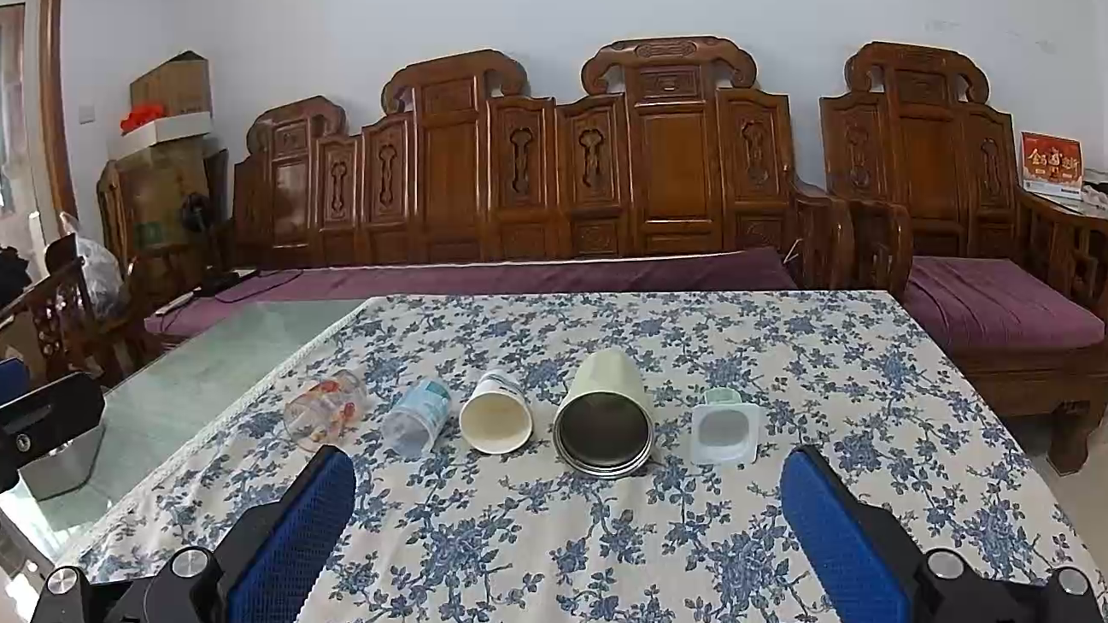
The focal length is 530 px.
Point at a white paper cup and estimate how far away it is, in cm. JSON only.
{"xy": [496, 422], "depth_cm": 51.6}
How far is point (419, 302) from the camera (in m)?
0.965
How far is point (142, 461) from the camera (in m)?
0.503
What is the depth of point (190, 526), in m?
0.397
